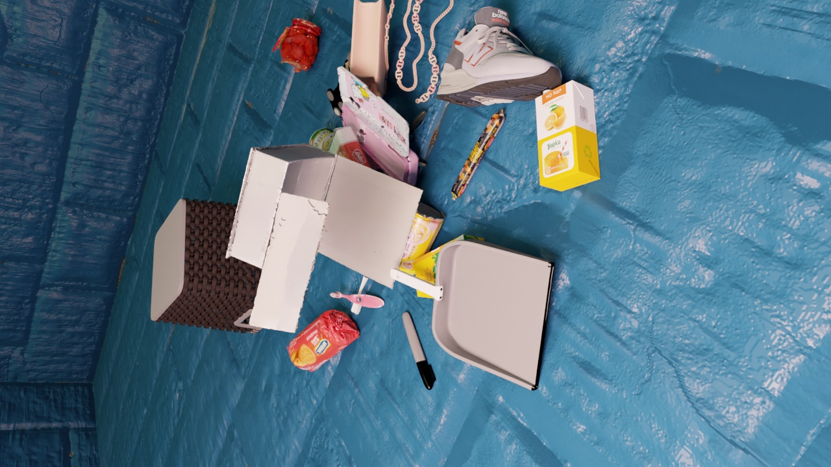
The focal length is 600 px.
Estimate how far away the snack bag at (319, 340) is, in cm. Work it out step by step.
Edge pixels: (292, 363), (350, 317)
Actual size parallel to the image plane: about 13.7 cm
Apparent size = sqrt((350 - 292)^2 + (363 - 317)^2) = 74 px
Depth = focal length * actual size / apparent size = 600 * 13.7 / 74 = 111.1 cm
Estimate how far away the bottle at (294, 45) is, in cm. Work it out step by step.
Edge pixels: (310, 21), (282, 63)
Actual size parallel to the image plane: about 11.7 cm
Apparent size = sqrt((310 - 282)^2 + (63 - 21)^2) = 50 px
Depth = focal length * actual size / apparent size = 600 * 11.7 / 50 = 140.4 cm
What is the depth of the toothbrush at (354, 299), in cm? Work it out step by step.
Edge pixels: (330, 295), (384, 303)
Actual size parallel to the image plane: about 9.9 cm
Apparent size = sqrt((384 - 330)^2 + (303 - 295)^2) = 55 px
Depth = focal length * actual size / apparent size = 600 * 9.9 / 55 = 108.0 cm
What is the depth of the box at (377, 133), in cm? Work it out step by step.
Edge pixels: (337, 67), (414, 185)
Actual size parallel to the image plane: about 23.5 cm
Apparent size = sqrt((414 - 337)^2 + (185 - 67)^2) = 141 px
Depth = focal length * actual size / apparent size = 600 * 23.5 / 141 = 100.0 cm
